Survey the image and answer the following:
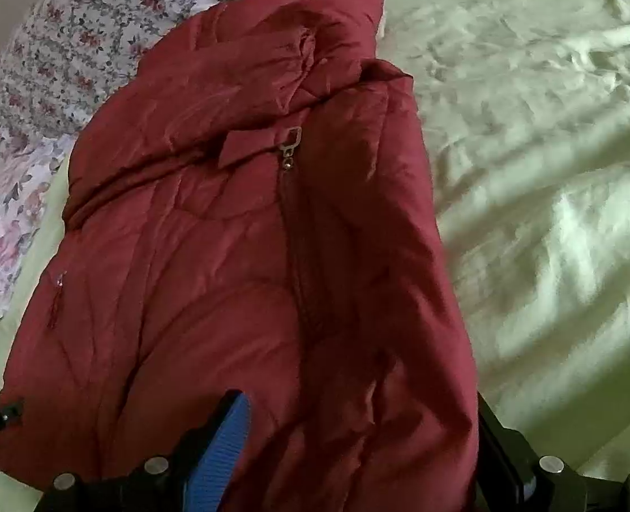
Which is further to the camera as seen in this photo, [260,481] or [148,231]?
[148,231]

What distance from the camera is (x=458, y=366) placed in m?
0.086

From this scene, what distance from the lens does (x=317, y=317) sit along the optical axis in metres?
0.143

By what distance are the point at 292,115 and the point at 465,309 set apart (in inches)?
7.99

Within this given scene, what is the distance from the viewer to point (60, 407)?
8.33 inches

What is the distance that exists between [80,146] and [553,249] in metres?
0.507

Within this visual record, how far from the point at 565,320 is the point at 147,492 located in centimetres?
15.2

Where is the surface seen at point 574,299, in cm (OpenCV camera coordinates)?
(10.6, 1.5, 11.4)

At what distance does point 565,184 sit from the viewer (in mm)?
136

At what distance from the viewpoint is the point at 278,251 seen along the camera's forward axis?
18.2 centimetres

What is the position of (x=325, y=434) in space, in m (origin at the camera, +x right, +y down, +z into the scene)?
(0.002, 0.054, 0.096)

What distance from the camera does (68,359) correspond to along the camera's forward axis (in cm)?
24.3

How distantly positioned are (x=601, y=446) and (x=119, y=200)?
42.8cm

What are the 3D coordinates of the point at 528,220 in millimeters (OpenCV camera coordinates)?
(96, -19, 138)

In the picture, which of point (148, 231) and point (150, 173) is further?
point (150, 173)

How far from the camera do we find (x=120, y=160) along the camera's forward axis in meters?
0.316

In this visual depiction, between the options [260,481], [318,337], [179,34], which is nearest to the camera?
[260,481]

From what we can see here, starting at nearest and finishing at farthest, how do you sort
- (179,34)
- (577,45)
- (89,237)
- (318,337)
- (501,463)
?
(501,463)
(318,337)
(577,45)
(89,237)
(179,34)

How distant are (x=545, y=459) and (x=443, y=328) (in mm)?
48

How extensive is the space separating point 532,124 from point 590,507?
21.6 centimetres

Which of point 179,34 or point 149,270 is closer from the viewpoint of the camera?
point 149,270

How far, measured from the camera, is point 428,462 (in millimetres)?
73

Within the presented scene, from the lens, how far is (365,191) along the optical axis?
0.147 meters
